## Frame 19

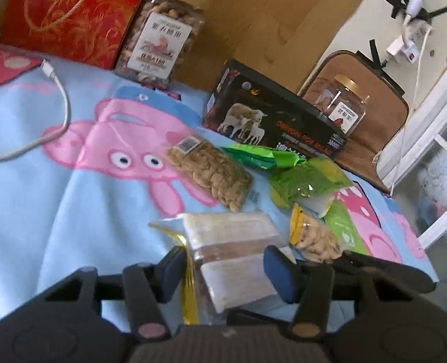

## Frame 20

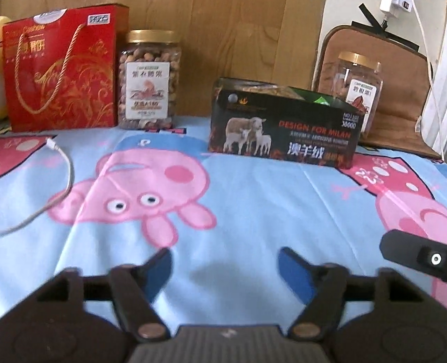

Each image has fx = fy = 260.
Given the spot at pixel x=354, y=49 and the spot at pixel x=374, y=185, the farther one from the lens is the spot at pixel x=354, y=49.
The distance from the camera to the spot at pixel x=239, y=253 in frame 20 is 7 inches.
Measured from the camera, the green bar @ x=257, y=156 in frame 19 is 11 inches away.
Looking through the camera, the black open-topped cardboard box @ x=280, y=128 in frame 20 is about 12 inches away.
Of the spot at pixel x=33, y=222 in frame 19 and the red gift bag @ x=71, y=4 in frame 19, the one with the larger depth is the red gift bag @ x=71, y=4 in frame 19.
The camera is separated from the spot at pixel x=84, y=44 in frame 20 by 12 inches.
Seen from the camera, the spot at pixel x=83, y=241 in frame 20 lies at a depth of 7 inches.
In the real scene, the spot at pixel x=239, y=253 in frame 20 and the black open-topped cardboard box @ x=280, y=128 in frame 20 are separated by 7 inches, point to point.
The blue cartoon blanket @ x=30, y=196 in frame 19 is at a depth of 5 inches.
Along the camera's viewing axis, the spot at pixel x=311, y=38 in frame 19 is 18 inches out.
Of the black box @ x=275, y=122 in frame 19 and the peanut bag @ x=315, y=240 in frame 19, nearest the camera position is the peanut bag.
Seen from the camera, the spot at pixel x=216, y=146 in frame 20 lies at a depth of 13 inches.
